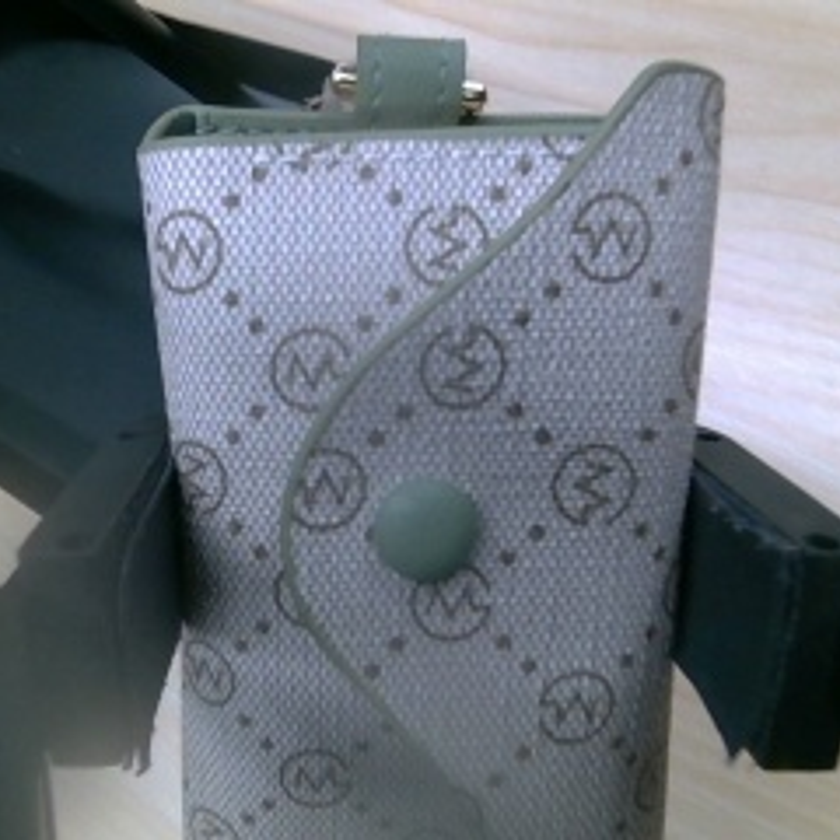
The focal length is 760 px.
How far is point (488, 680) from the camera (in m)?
0.080
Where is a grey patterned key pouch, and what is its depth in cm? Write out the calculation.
Pixel: (432, 271)
Edge pixels: (173, 439), (691, 439)
Size in pixels = 691 − 173 = 518 px
Actual size ≈ 5.4 cm
Depth = focal length × actual size ÷ size in pixels = 760 × 5.4 ÷ 518 = 7.9 cm
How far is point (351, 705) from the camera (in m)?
0.082
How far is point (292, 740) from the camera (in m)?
0.083
